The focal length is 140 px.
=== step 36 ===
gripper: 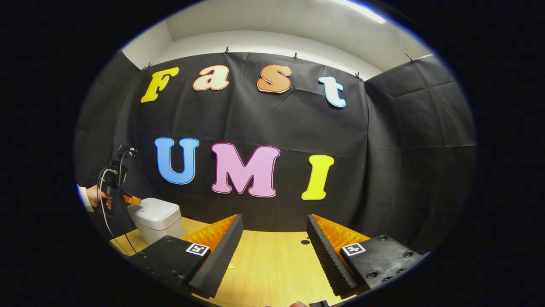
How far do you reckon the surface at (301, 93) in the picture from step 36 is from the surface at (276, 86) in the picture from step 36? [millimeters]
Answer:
Approximately 174 mm
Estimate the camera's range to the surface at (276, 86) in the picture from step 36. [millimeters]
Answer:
Approximately 783 mm
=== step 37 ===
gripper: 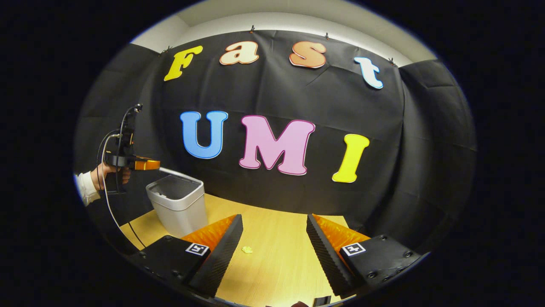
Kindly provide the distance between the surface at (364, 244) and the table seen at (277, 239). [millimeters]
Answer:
Approximately 621 mm
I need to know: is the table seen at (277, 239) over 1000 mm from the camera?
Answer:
No
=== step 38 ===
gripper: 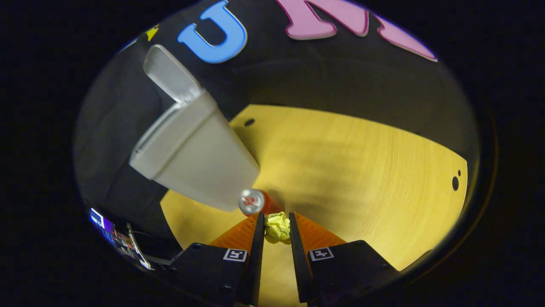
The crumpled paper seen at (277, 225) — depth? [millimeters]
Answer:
Approximately 125 mm
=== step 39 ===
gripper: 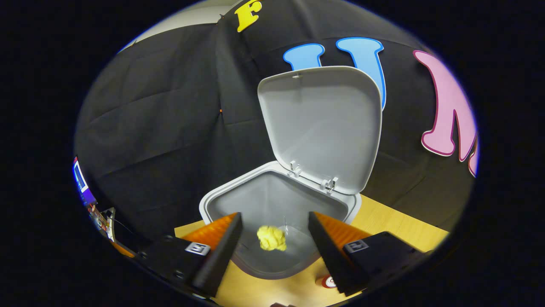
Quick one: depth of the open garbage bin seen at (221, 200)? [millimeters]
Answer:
Approximately 248 mm
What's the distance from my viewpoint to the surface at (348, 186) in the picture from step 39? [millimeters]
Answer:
Approximately 196 mm
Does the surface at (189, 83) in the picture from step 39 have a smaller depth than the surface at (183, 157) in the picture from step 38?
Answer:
No
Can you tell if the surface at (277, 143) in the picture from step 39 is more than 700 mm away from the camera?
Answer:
No
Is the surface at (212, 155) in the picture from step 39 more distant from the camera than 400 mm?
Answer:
Yes
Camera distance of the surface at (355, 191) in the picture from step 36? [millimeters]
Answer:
Approximately 857 mm
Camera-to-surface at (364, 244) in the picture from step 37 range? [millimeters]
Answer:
Approximately 54 mm
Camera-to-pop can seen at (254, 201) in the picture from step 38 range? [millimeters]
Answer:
Approximately 214 mm
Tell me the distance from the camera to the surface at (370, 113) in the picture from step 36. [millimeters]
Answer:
Approximately 855 mm
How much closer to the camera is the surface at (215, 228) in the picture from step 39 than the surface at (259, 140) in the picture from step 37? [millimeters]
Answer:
594 mm
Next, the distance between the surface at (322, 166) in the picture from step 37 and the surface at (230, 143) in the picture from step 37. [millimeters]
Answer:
Approximately 521 mm
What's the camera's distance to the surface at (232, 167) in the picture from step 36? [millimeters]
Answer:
Approximately 768 mm
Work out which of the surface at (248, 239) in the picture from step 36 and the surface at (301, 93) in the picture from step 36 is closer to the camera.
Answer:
The surface at (248, 239) in the picture from step 36
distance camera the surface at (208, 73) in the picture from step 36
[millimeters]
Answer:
Approximately 665 mm
